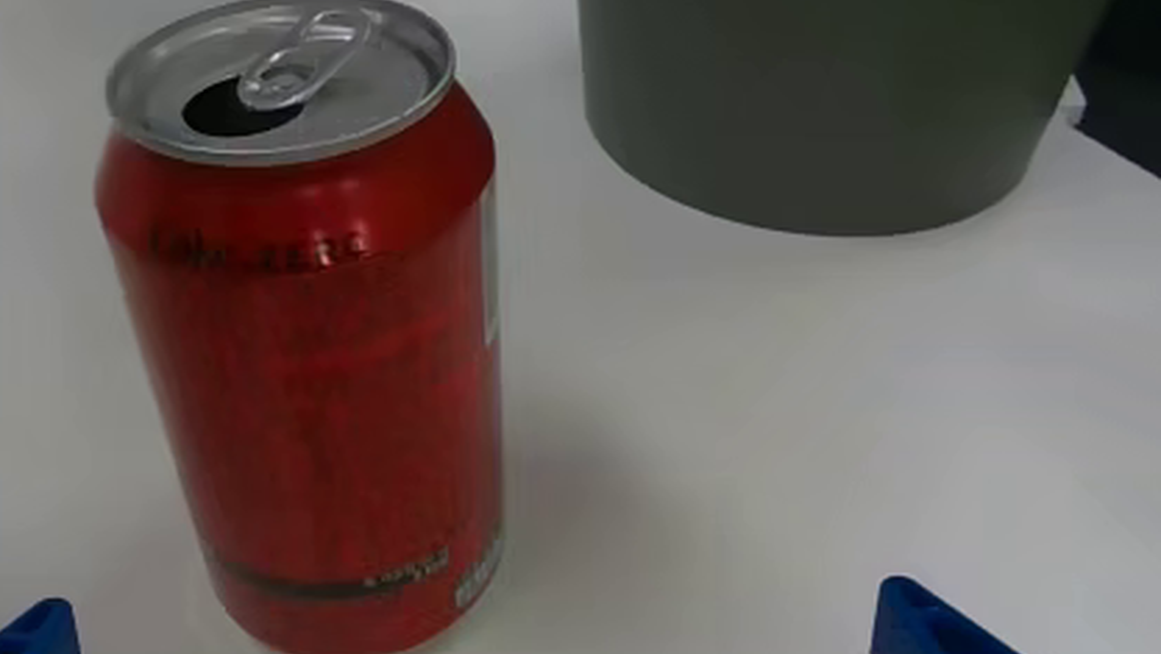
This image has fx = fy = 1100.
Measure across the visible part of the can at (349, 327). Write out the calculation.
Real span ≈ 6.6 cm
Opposite edges: (137, 332), (496, 324)
Span in pixels = √((496 − 137)² + (332 − 324)²) = 359 px
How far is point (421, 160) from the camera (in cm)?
17.5
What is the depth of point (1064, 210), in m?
0.355
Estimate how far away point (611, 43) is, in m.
0.360
